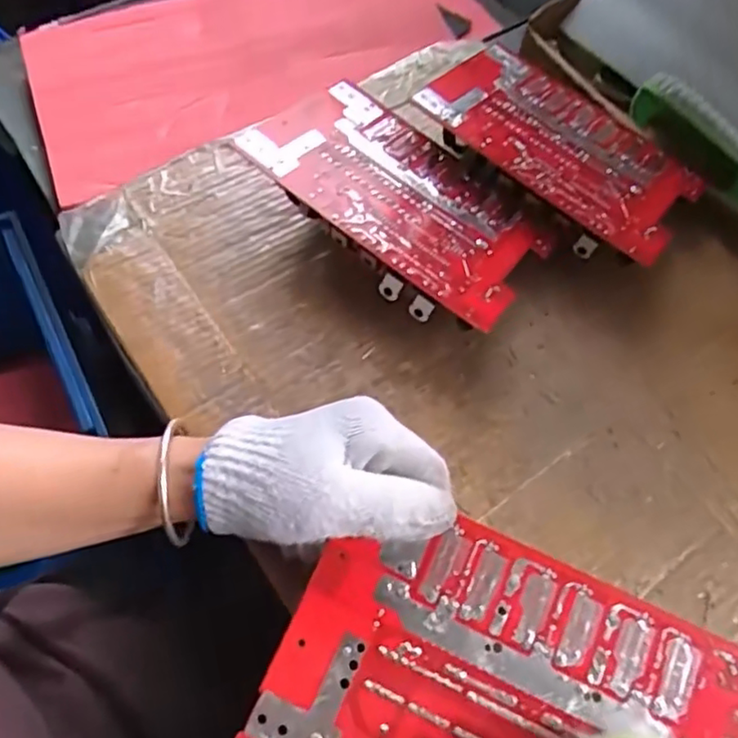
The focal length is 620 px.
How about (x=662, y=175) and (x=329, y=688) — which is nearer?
(x=329, y=688)

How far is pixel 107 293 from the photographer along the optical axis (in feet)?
1.343

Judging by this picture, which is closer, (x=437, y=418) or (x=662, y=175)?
(x=437, y=418)

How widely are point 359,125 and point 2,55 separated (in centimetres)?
50.3

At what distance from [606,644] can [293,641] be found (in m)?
0.138

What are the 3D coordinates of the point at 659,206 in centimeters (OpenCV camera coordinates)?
(19.7, -11.1, 42.5)

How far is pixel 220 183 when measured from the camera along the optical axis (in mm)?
460

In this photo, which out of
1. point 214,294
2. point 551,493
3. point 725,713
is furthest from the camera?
point 214,294

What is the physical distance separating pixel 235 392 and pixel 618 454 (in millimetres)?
236

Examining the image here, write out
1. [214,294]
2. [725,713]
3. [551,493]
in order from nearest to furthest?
[725,713], [551,493], [214,294]

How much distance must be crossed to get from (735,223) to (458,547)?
33.3cm

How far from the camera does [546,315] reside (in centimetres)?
41.6

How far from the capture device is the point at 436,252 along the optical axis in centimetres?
38.8

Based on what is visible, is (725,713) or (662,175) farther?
(662,175)

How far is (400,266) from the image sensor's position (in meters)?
0.374

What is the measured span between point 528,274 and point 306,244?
0.155m

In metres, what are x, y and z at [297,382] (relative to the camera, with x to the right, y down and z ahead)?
(-0.045, 0.009, 0.391)

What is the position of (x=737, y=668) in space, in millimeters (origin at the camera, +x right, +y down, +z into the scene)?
(161, 131, 275)

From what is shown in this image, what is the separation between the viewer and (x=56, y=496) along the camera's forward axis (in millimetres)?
294

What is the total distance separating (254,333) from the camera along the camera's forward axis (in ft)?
1.323

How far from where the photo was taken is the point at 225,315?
410 millimetres

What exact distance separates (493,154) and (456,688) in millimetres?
327

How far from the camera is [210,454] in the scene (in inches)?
11.59
